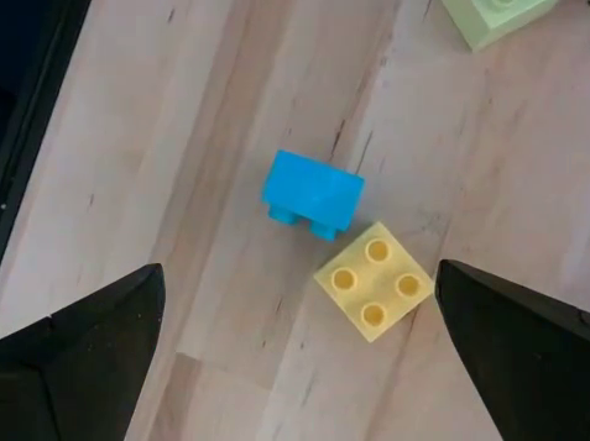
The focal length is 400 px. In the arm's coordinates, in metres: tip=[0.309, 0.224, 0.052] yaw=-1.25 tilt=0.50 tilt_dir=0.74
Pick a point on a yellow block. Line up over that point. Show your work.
Yellow block: at (375, 281)
Going straight down, the gripper lands at: (325, 277)
Gap right in the image ~ 0.018 m
Gap up in the image ~ -0.002 m
Image right, in the arm's axes = (cos(yaw), sin(yaw)) = (cos(-1.25), sin(-1.25)) = (0.315, -0.949)
Image up, in the arm's axes = (-sin(yaw), cos(yaw)) = (0.949, 0.315)
Move = gap right * image right + gap up * image up = 0.018 * (0.315, -0.949) + (-0.002) * (0.949, 0.315) = (0.004, -0.018) m
Target = tip + move = (0.309, 0.224) + (0.004, -0.018) = (0.313, 0.206) m
Distance to move = sqrt(0.004**2 + (-0.018)**2) = 0.018 m
Already lined up (within 0.02 m)? 0.018 < 0.02, so yes
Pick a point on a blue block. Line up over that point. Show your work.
Blue block: at (312, 192)
Going straight down, the gripper lands at: (325, 277)
Gap right in the image ~ -0.003 m
Gap up in the image ~ 0.029 m
Image right, in the arm's axes = (cos(yaw), sin(yaw)) = (cos(-1.25), sin(-1.25)) = (0.315, -0.949)
Image up, in the arm's axes = (-sin(yaw), cos(yaw)) = (0.949, 0.315)
Move = gap right * image right + gap up * image up = -0.003 * (0.315, -0.949) + 0.029 * (0.949, 0.315) = (0.027, 0.012) m
Target = tip + move = (0.309, 0.224) + (0.027, 0.012) = (0.336, 0.236) m
Distance to move = sqrt(0.027**2 + 0.012**2) = 0.030 m
Already lined up (within 0.02 m)? 0.030 >= 0.02, so no
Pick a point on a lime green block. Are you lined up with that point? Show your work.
Lime green block: at (487, 16)
Going straight down, the gripper lands at: (325, 277)
Gap right in the image ~ 0.061 m
Gap up in the image ~ 0.094 m
Image right, in the arm's axes = (cos(yaw), sin(yaw)) = (cos(-1.25), sin(-1.25)) = (0.315, -0.949)
Image up, in the arm's axes = (-sin(yaw), cos(yaw)) = (0.949, 0.315)
Move = gap right * image right + gap up * image up = 0.061 * (0.315, -0.949) + 0.094 * (0.949, 0.315) = (0.108, -0.028) m
Target = tip + move = (0.309, 0.224) + (0.108, -0.028) = (0.417, 0.196) m
Distance to move = sqrt(0.108**2 + (-0.028)**2) = 0.112 m
Lined up (within 0.02 m)? 0.112 >= 0.02, so no
